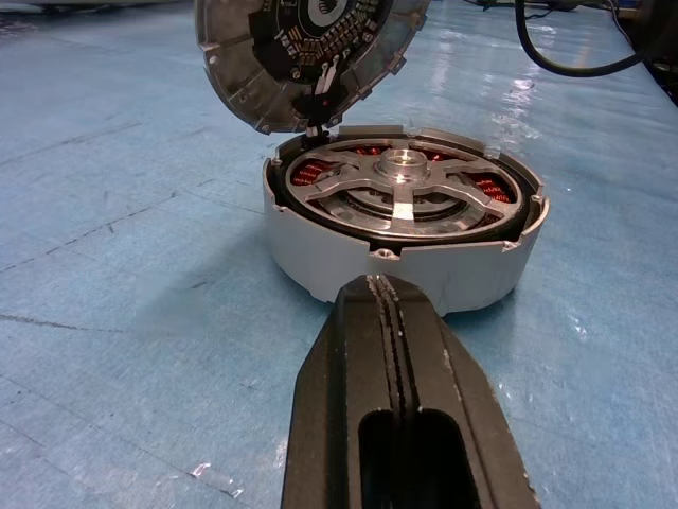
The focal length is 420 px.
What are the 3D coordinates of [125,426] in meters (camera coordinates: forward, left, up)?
(0.101, 0.052, -0.042)

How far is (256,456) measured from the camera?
9.7 centimetres

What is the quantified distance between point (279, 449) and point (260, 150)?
175mm

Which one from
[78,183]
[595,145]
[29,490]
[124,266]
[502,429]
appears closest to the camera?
[502,429]

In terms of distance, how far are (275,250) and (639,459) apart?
0.373 ft

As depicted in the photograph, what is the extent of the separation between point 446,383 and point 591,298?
0.11 m

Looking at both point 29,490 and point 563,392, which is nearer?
point 29,490

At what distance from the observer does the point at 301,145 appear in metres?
0.17

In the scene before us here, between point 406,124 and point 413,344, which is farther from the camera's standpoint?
point 406,124

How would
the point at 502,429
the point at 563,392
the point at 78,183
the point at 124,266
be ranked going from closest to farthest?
the point at 502,429
the point at 563,392
the point at 124,266
the point at 78,183

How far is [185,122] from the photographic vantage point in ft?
0.86

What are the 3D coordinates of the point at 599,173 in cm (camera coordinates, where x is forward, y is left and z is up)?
(23.6, -14.9, 4.8)

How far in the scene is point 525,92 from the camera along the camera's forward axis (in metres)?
0.37

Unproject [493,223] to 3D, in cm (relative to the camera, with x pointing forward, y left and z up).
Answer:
(13.0, -4.8, 1.1)

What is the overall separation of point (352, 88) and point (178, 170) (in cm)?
9.9

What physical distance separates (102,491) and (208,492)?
0.02m

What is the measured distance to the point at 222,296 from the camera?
0.14 metres

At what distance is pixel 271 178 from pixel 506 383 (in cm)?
9.9

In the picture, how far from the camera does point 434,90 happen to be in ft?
1.16

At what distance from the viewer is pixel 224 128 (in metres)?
0.26

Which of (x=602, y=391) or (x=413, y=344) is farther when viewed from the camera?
(x=602, y=391)

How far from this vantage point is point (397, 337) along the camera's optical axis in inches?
2.84

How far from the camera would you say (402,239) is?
0.375 ft
